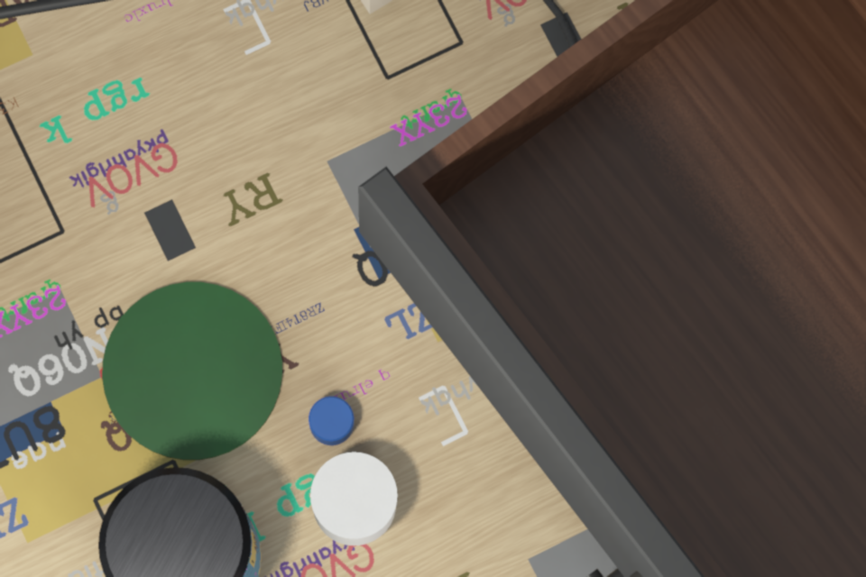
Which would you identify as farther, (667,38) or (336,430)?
(336,430)

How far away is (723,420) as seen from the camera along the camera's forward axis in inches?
32.32

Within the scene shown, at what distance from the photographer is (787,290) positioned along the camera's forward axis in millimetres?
831

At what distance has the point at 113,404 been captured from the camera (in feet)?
3.936

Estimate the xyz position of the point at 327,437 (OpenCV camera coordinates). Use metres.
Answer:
(-0.056, 0.079, 1.182)

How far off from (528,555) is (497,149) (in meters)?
0.428

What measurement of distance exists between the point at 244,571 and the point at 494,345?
1.212 ft

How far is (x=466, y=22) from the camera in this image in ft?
4.102

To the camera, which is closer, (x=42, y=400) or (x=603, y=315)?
(x=603, y=315)

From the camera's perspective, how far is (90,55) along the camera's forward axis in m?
1.240

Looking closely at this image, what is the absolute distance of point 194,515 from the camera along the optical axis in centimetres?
108.4

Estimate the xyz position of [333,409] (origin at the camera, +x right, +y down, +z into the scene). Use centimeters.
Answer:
(-5.3, 6.4, 118.5)

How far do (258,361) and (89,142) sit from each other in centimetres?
15.4

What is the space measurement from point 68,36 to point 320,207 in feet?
0.561

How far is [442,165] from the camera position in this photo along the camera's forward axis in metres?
0.776

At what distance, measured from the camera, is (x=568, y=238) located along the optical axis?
32.77 inches

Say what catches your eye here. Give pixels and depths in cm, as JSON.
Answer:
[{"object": "cylinder", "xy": [331, 420], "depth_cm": 118.4}]

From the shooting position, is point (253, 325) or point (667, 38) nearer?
point (667, 38)
